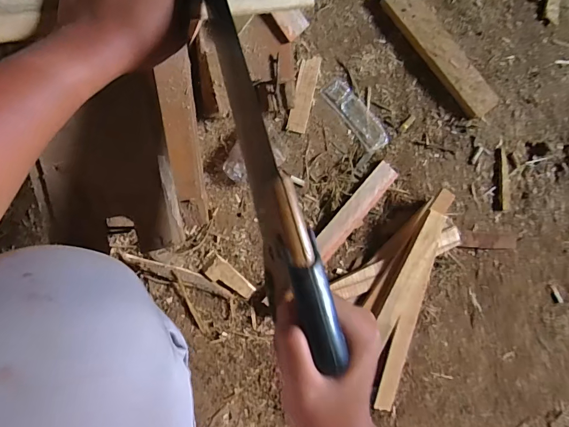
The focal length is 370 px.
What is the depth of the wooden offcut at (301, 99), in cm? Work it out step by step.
Endpoints: (313, 56), (295, 133)
Real size ≈ 12.7 cm
Size in pixels = √((313 - 295)² + (133 - 56)²) = 79 px
Distance from the camera = focal length · real size / size in pixels = 370 · 12.7 / 79 = 59.5 cm
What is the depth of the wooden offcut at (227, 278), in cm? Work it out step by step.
Endpoints: (208, 262), (249, 298)
Real size ≈ 8.6 cm
Size in pixels = √((249 - 208)² + (298 - 262)²) = 55 px
Distance from the camera = focal length · real size / size in pixels = 370 · 8.6 / 55 = 57.9 cm
